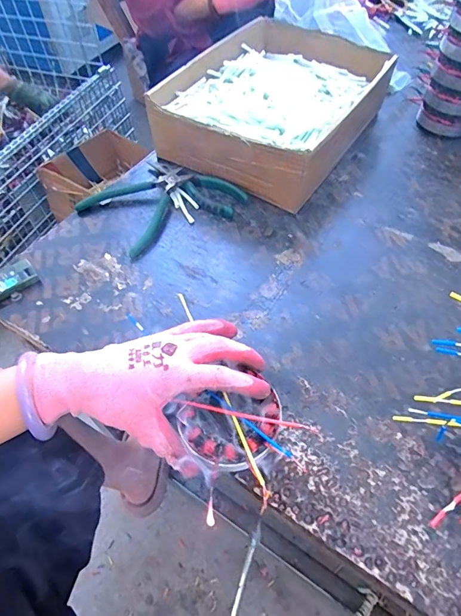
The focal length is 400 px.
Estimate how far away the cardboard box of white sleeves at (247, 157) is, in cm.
59.0
